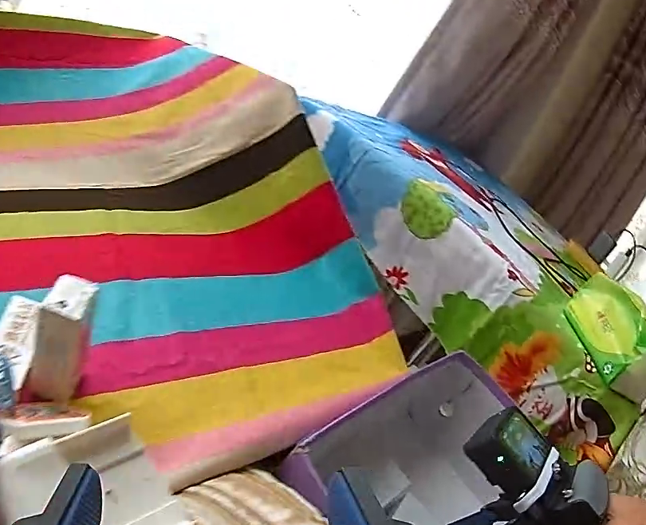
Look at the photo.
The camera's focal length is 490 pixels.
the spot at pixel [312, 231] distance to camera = 51.0cm
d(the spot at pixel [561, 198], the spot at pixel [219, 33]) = 112.0cm
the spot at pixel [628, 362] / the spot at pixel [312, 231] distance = 37.6cm
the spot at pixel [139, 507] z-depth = 18.9cm
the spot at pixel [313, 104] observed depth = 75.0cm
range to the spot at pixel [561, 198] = 138.9cm
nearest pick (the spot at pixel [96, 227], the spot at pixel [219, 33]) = The spot at pixel [96, 227]
